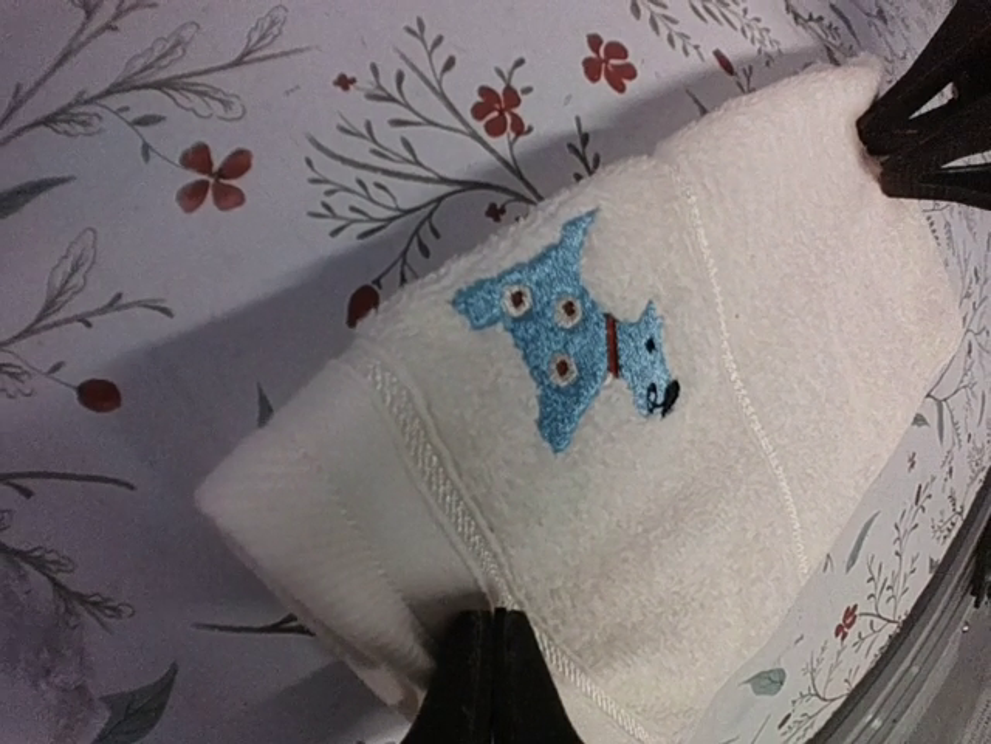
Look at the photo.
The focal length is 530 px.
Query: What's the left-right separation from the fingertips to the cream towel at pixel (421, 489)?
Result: 0.012 m left
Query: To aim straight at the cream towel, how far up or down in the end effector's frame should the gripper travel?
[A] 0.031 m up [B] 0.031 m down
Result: [A]
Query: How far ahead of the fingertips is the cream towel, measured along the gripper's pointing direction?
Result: 0.007 m
